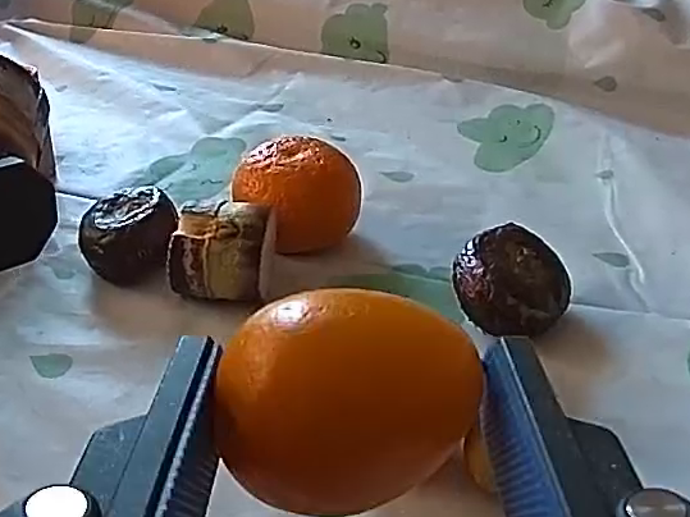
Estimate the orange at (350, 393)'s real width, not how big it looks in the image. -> My estimate is 36 millimeters.
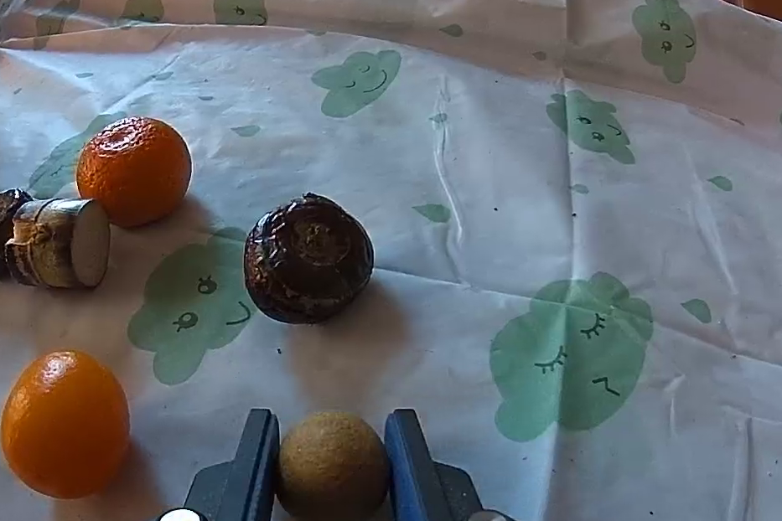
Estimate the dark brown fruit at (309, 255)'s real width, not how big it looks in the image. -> My estimate is 40 millimeters.
